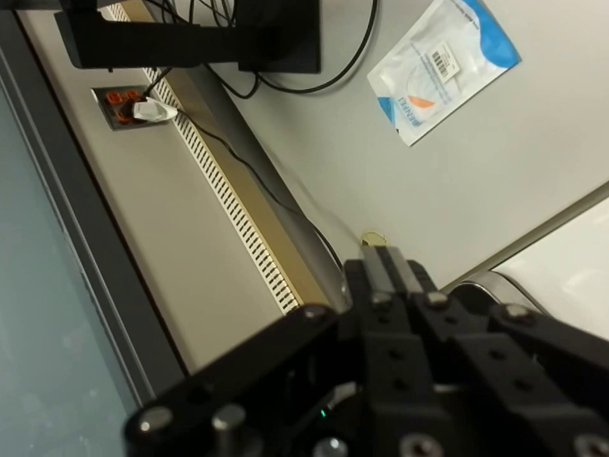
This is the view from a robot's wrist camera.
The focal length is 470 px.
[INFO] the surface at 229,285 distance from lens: 80.3 cm
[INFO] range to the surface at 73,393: 74.8 cm
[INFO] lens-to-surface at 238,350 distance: 10.5 cm
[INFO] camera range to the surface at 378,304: 12.7 cm
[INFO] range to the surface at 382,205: 75.7 cm
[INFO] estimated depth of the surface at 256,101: 94.4 cm
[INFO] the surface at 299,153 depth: 88.3 cm
